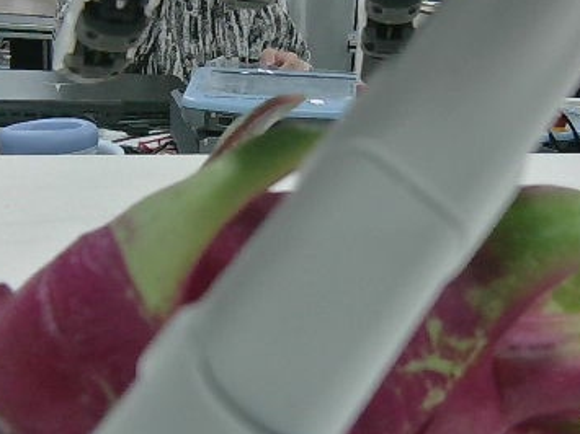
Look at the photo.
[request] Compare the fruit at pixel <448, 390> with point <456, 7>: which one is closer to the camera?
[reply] point <456, 7>
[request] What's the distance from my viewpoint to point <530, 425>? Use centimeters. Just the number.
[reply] 18.1
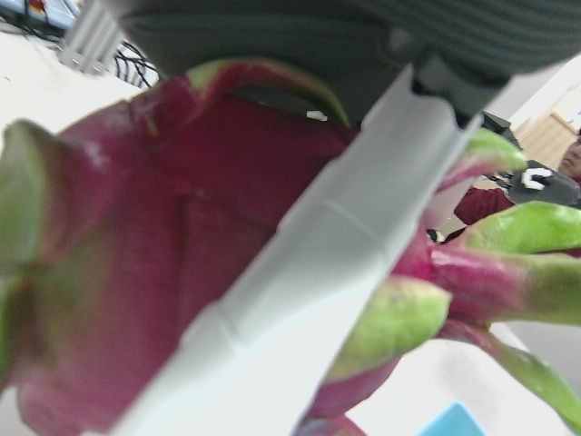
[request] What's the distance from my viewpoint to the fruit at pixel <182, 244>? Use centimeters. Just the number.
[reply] 8.6
